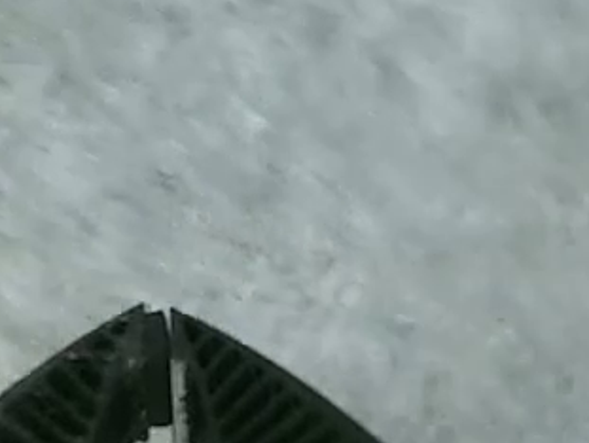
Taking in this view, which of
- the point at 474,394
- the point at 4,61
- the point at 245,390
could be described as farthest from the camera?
the point at 474,394

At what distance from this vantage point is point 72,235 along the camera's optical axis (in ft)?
0.807

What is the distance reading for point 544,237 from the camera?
0.268 metres

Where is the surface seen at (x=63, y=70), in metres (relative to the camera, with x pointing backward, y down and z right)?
(-0.231, -0.041, -0.063)

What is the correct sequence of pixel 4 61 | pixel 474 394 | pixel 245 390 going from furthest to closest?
pixel 474 394 > pixel 4 61 > pixel 245 390

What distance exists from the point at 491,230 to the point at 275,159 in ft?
0.229

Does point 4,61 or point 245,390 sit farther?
point 4,61

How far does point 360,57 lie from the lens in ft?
0.797

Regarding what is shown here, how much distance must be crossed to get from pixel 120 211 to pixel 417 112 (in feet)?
0.296

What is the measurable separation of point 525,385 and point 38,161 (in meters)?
0.168

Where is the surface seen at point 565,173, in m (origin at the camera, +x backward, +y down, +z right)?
(-0.262, -0.014, 0.080)

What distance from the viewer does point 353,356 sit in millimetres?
272

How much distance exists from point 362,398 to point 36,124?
0.434 ft

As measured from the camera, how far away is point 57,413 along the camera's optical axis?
0.348 ft

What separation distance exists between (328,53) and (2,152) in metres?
0.095

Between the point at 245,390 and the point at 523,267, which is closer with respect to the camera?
the point at 245,390

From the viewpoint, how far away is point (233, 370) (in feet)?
0.398

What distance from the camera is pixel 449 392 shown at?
281 millimetres

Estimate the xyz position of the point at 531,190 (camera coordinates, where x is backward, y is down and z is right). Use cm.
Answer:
(-26.2, -0.9, 7.0)

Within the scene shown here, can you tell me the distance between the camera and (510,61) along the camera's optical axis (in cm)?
24.9

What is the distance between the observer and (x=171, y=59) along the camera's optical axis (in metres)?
0.235

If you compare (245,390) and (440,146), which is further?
(440,146)

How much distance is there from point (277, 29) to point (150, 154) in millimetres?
50
